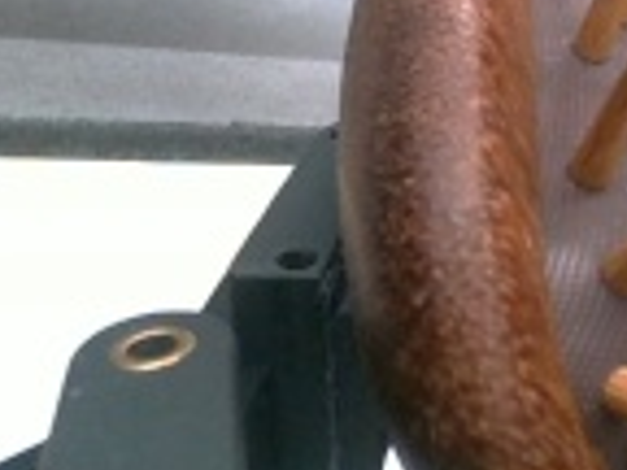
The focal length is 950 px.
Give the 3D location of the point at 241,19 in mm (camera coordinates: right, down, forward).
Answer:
(-123, -386, 1731)

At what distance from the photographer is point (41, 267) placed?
326mm

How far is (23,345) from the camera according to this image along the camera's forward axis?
29.3 centimetres

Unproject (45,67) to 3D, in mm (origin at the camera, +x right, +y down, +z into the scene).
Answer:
(-380, -251, 1495)

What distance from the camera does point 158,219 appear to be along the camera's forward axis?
14.30 inches

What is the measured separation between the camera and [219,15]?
172.1 cm

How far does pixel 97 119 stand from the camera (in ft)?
4.669

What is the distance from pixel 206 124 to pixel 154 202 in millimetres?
1112

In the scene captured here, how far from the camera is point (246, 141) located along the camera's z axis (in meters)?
1.453

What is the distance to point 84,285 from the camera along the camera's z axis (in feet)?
1.055

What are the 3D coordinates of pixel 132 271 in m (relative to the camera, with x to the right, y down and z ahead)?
(-0.056, 0.011, 0.333)

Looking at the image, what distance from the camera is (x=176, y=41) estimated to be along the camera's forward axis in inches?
64.03

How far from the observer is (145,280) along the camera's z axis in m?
0.331
